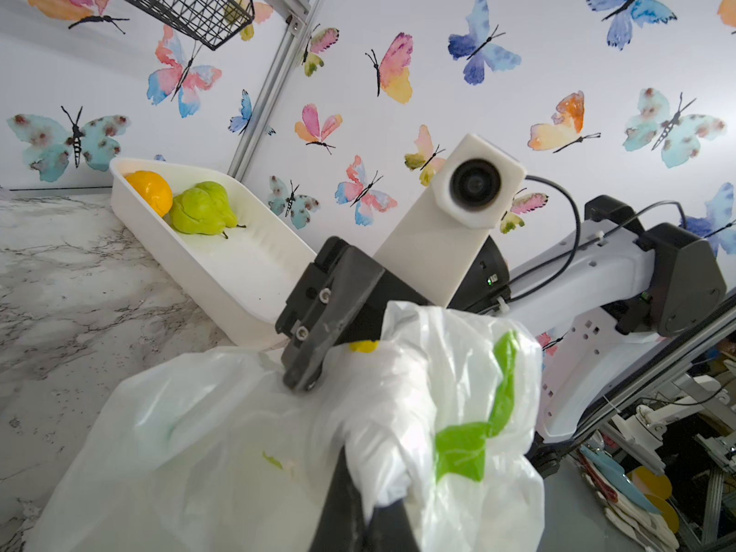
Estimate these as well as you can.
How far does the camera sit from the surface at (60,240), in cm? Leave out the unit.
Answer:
36
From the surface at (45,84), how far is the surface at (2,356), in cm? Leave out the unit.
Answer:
32
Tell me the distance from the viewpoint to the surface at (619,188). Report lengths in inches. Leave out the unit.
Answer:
25
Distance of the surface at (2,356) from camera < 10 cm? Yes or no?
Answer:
No
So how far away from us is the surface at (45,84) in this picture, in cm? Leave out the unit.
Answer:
37
